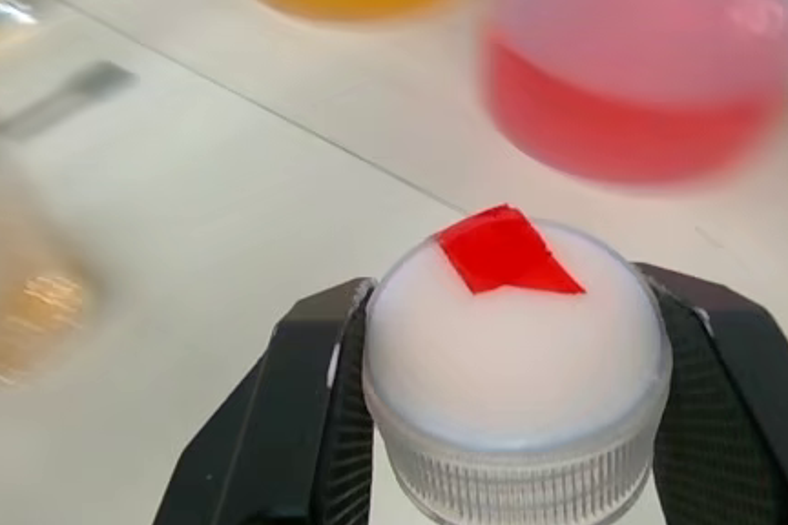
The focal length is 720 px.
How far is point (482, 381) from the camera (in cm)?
7.5
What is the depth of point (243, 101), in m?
0.401
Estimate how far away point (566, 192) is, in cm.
36.6
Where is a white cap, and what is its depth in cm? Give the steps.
Pixel: (513, 360)
Edges: (364, 343), (661, 414)
Size in pixels = sqrt((661 - 364)^2 + (414 - 343)^2) = 305 px
True size: about 3.3 cm
Distance from the camera = focal length * true size / size in pixels = 720 * 3.3 / 305 = 7.8 cm
